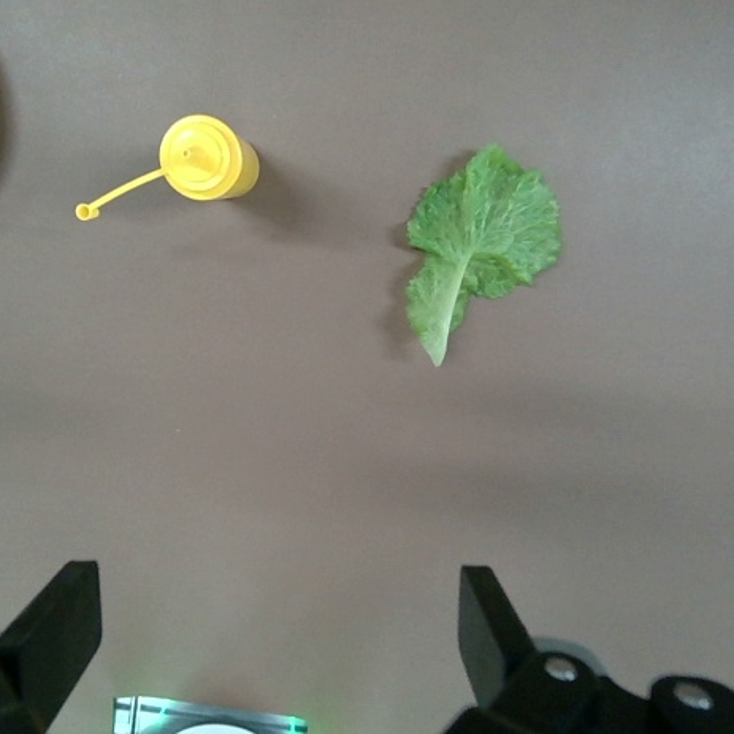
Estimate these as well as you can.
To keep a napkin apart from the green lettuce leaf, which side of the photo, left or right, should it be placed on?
left
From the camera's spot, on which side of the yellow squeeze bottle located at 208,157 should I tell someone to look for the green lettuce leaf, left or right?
right
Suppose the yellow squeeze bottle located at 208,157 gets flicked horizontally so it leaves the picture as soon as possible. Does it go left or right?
left
